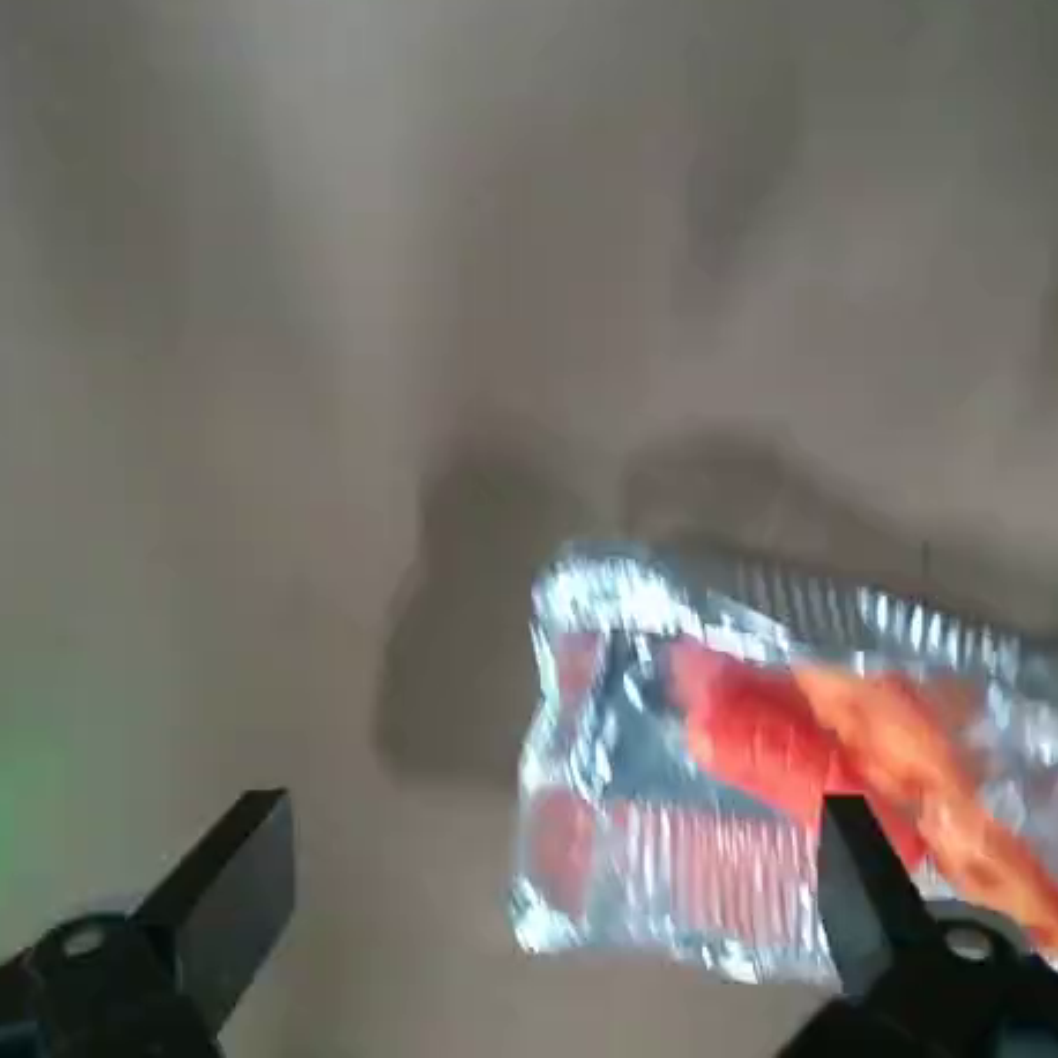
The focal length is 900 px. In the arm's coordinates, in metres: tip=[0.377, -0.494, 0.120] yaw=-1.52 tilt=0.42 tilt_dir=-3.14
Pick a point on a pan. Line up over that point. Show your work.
Pan: pixel (733, 867)
Where the gripper would land: (586, 553)
Gap right in the image ≈ 0.046 m
Gap up in the image ≈ -0.139 m
Image right, in the arm's axes = (cos(yaw), sin(yaw)) = (cos(-1.52), sin(-1.52)) = (0.051, -0.999)
Image up, in the arm's axes = (-sin(yaw), cos(yaw)) = (0.999, 0.051)
Move = gap right * image right + gap up * image up = 0.046 * (0.051, -0.999) + (-0.139) * (0.999, 0.051) = (-0.137, -0.053) m
Target = tip + move = (0.377, -0.494) + (-0.137, -0.053) = (0.240, -0.547) m
Length of the move = sqrt((-0.137)^2 + (-0.053)^2) = 0.147 m
Lined up before moving (within 0.02 m)? 0.147 >= 0.02, so no
